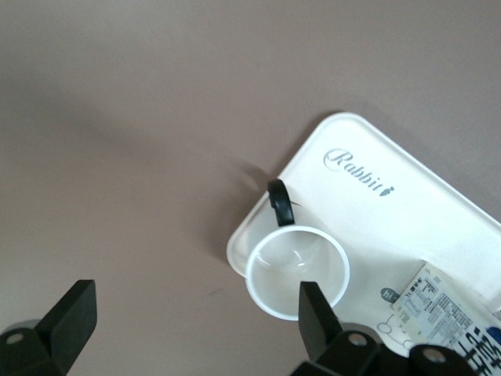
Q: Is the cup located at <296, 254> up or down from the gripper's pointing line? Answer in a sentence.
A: To aim directly at the cup located at <296, 254>, the end effector must shift, in its own frame, down.
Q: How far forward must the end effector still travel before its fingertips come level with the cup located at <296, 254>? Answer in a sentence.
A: The forward offset of the cup located at <296, 254> from the gripper's fingertips along the gripper's pointing direction is 23.1 centimetres.
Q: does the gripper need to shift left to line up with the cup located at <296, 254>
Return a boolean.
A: False
